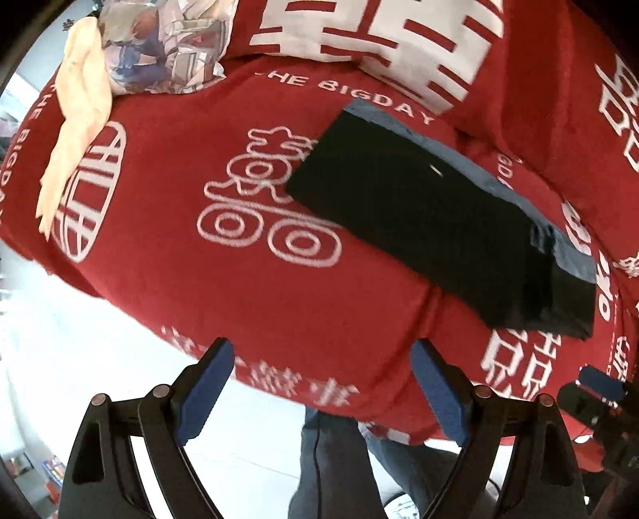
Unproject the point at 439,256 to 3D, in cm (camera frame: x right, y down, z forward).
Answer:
(13.9, -1.9, 26.7)

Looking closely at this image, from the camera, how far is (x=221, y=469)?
2.253 ft

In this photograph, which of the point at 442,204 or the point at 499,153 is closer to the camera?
the point at 442,204

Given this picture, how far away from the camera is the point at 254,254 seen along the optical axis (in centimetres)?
26.6

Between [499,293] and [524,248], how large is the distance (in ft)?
0.31

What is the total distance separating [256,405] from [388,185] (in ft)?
2.57

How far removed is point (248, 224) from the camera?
267 millimetres

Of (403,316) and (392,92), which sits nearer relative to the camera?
(403,316)

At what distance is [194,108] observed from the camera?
28.3cm

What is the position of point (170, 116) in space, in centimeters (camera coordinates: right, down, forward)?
(-24.1, -24.8, 28.0)

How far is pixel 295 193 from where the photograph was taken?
0.25 meters

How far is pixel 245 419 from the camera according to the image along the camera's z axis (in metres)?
0.72

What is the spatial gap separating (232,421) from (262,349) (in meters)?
0.67

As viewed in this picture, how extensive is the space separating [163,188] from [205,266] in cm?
13.0

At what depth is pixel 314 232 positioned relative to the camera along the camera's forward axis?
0.27m

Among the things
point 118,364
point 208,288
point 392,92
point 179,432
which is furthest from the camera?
point 118,364

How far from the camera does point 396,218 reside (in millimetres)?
265

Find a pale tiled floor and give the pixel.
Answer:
(80, 339)
